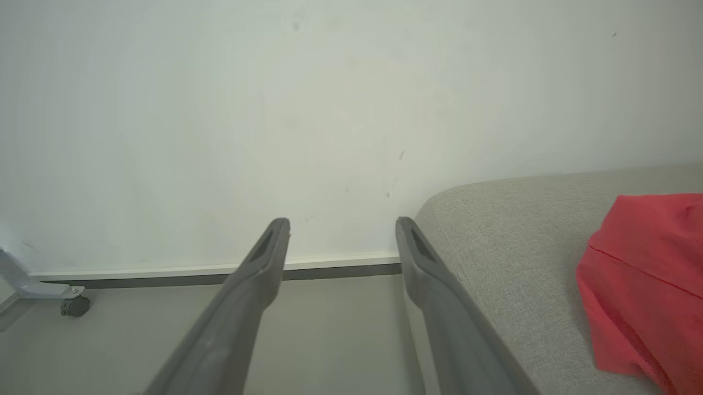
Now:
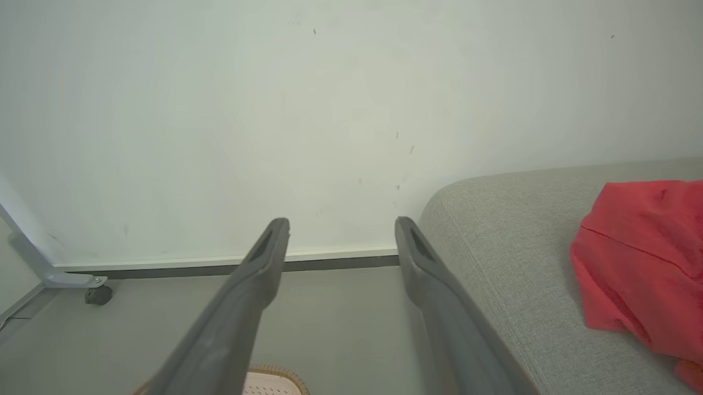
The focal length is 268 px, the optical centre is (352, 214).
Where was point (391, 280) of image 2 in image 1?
[383, 290]
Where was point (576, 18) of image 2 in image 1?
[577, 14]
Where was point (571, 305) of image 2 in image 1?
[578, 340]
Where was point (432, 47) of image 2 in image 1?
[422, 44]
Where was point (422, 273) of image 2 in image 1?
on the gripper
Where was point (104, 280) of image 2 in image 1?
[81, 290]
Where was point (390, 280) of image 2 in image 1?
[383, 291]
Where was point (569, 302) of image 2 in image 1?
[576, 336]
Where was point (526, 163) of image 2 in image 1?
[524, 168]
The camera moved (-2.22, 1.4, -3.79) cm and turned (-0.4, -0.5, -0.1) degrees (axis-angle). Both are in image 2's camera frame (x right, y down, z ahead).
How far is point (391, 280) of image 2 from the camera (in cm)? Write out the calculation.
Match in image 1: (383, 290)
Lens distortion: small
Without the rotation = (383, 290) rotated by (0.4, 0.5, 0.1) degrees = (385, 288)
Disparity in y = 288 - 280 = 8 px, too small to triangulate
Depth ~ 71.7 cm
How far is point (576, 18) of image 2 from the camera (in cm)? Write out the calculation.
Match in image 1: (577, 14)
Lens distortion: too large to triangulate
Depth ~ 44.7 cm
